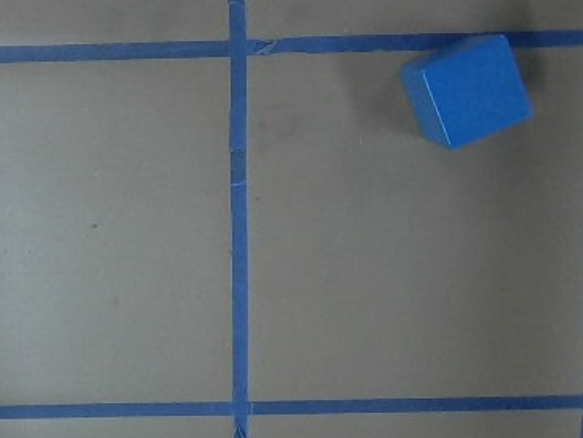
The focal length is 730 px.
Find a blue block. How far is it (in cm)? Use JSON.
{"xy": [465, 89], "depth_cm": 40.2}
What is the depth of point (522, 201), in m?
0.467
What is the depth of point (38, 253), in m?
0.479
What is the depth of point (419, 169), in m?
0.464
